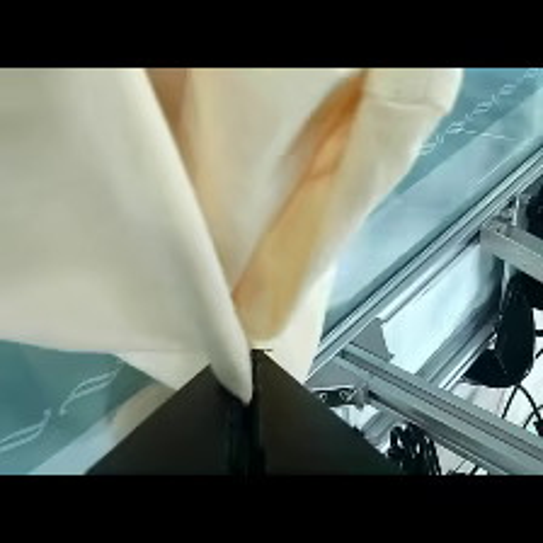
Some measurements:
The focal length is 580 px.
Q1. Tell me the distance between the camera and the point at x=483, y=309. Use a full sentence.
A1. Relative to the camera, the point at x=483, y=309 sits at a depth of 523 millimeters.

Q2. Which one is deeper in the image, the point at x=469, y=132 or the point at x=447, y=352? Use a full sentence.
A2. Looking at the point at x=447, y=352 and the point at x=469, y=132, the one further back is the point at x=447, y=352.

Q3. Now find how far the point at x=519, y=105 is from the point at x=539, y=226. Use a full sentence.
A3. The distance separating the point at x=539, y=226 and the point at x=519, y=105 is roughly 97 millimeters.

